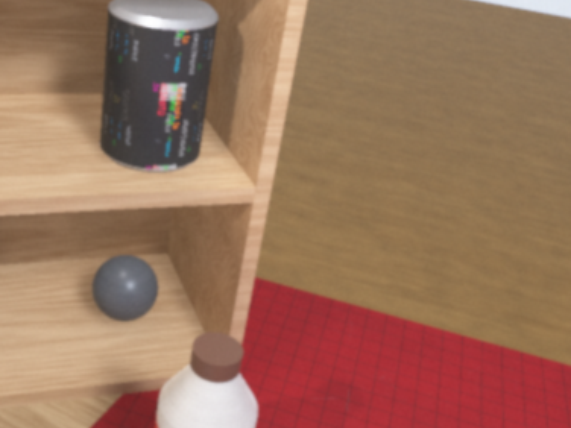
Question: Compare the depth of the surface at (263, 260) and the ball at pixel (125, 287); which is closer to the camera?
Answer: the ball at pixel (125, 287)

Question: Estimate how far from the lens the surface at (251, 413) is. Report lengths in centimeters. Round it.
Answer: 48 centimeters

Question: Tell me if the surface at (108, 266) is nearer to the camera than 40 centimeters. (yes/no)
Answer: no

